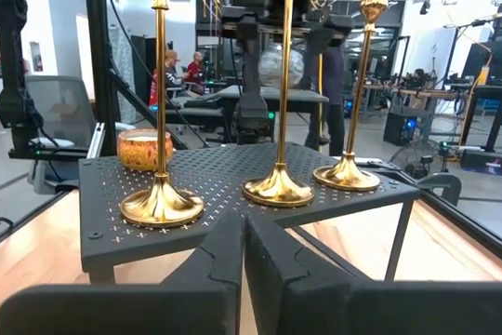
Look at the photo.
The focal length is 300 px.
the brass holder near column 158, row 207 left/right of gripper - Left.
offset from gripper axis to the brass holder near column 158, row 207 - 0.053 metres to the left, 0.050 metres down.
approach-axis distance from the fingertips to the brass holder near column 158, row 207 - 0.106 metres.
